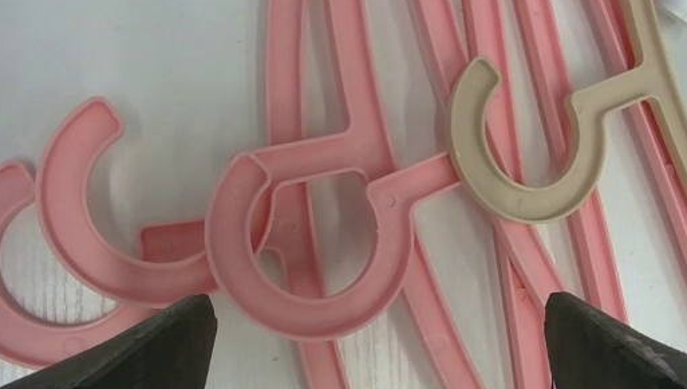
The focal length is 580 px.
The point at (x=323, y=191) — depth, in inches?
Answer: approx. 9.6 inches
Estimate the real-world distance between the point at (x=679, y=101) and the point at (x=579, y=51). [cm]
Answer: approx. 5.5 centimetres
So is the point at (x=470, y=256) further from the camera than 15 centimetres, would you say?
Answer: yep
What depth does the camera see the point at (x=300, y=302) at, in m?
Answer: approx. 0.211 metres
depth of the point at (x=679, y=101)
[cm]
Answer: approx. 27.5 centimetres
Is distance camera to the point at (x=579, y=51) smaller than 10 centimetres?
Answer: nope
